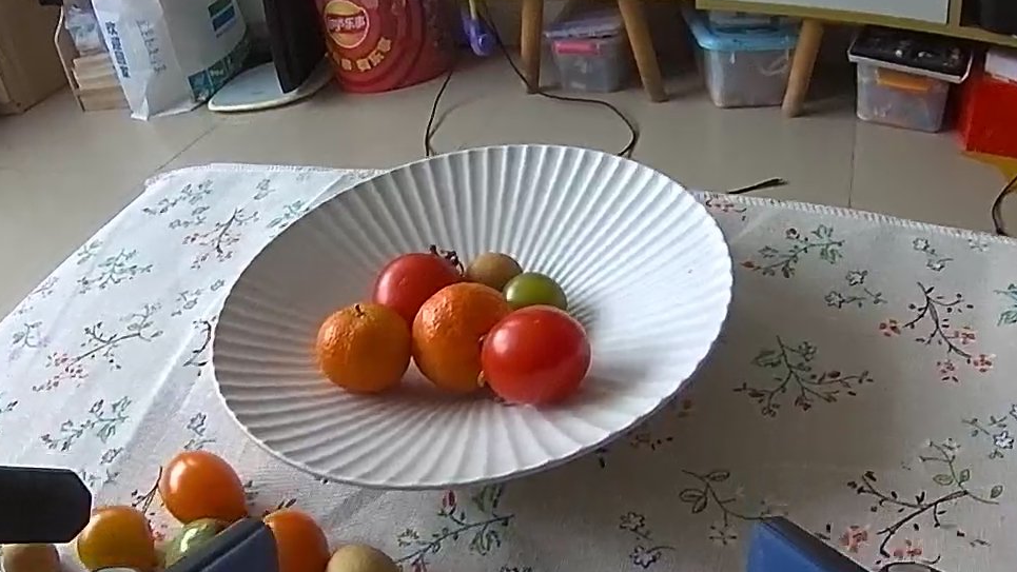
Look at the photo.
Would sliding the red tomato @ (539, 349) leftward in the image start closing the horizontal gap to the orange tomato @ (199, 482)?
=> Yes
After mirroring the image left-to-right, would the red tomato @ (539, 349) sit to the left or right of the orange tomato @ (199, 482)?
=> Left
